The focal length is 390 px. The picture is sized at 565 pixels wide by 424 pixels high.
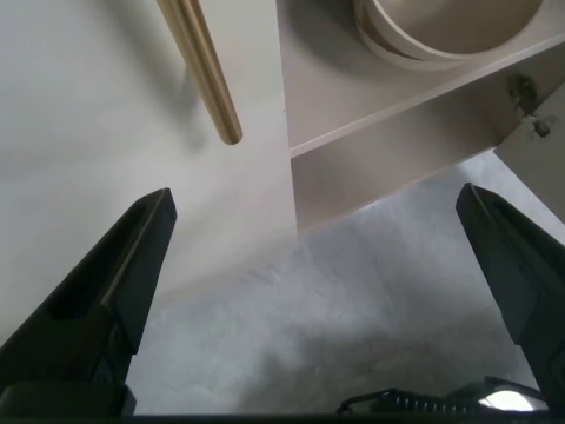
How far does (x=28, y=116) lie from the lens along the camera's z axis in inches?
5.92

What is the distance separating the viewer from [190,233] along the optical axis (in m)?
0.35

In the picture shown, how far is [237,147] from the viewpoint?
9.87 inches

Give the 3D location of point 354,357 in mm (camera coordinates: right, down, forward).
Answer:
(123, 243, 641)

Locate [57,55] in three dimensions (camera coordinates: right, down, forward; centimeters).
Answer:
(-7.6, -5.3, 13.2)

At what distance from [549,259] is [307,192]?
50.8cm

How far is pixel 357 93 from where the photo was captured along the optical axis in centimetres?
33.9

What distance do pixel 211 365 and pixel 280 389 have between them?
0.12m

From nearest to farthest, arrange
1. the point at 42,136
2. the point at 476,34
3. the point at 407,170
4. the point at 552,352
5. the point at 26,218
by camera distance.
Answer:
1. the point at 552,352
2. the point at 42,136
3. the point at 26,218
4. the point at 476,34
5. the point at 407,170

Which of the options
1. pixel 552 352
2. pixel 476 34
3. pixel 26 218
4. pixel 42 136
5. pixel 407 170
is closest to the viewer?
pixel 552 352

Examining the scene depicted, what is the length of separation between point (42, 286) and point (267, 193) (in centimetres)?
19.8

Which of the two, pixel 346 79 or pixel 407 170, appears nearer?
pixel 346 79

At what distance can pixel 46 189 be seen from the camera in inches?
7.80

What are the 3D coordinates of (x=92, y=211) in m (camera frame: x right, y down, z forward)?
(-0.116, 0.000, 0.240)

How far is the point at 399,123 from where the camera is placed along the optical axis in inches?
24.22

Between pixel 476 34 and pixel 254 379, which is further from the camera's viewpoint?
pixel 254 379

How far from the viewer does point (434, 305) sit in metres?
0.65

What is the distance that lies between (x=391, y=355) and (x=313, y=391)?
0.469ft

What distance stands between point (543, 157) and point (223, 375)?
592mm

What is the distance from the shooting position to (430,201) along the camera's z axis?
27.50 inches

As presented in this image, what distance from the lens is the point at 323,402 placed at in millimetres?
627

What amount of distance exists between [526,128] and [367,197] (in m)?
0.23

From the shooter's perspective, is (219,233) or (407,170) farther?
(407,170)
